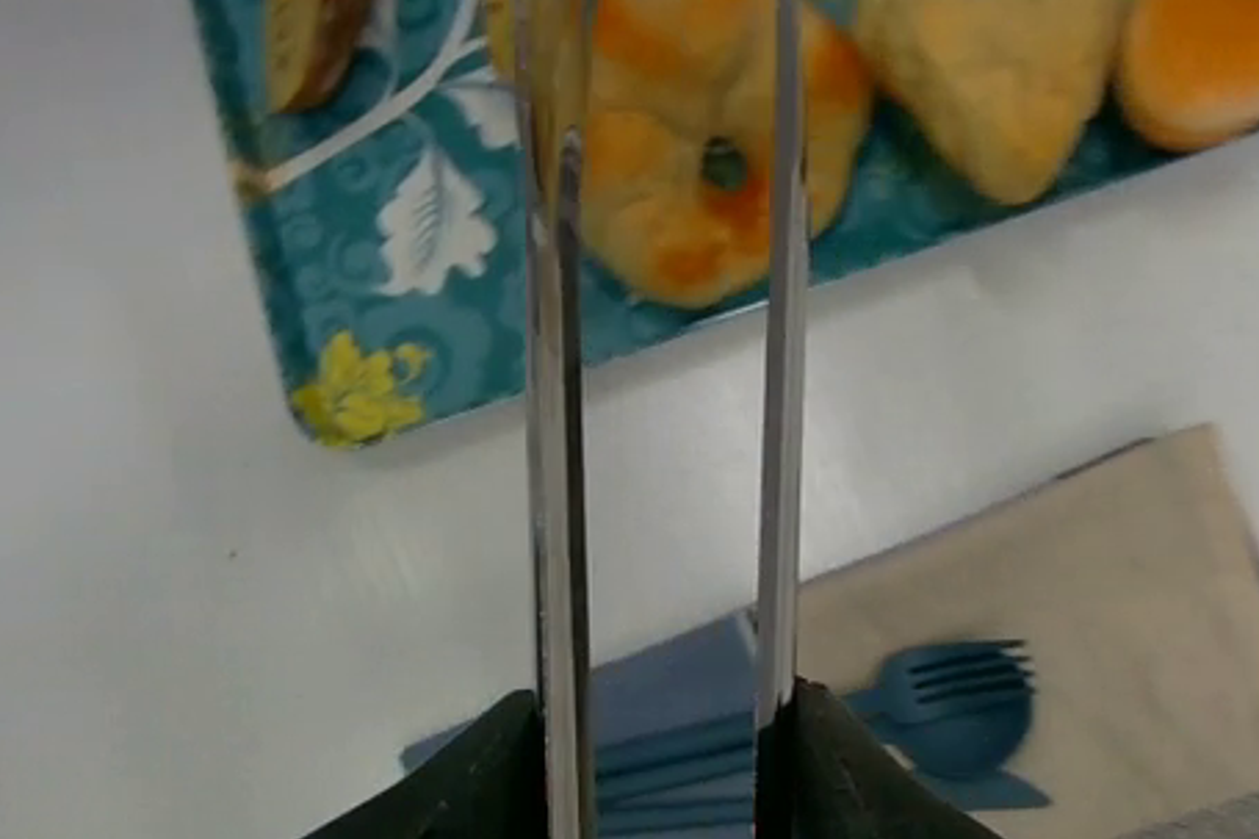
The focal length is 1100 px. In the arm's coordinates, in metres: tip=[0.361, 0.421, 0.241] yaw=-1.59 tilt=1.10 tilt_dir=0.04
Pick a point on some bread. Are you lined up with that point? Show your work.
Bread: pixel (662, 87)
Spot straight below the gripper: (761, 768)
Error right in the picture ≈ -0.022 m
Error up in the picture ≈ 0.199 m
Picture right, in the arm's axes = (cos(yaw), sin(yaw)) = (cos(-1.59), sin(-1.59)) = (-0.019, -1.000)
Picture up, in the arm's axes = (-sin(yaw), cos(yaw)) = (1.000, -0.019)
Move = error right × picture right + error up × picture up = -0.022 × (-0.019, -1.000) + 0.199 × (1.000, -0.019) = (0.199, 0.018) m
Goal = tip + move = (0.361, 0.421) + (0.199, 0.018) = (0.560, 0.439) m
Length of the move = √(0.199² + 0.018²) = 0.200 m
Lined up (within 0.02 m)? 0.200 ≥ 0.02, so no
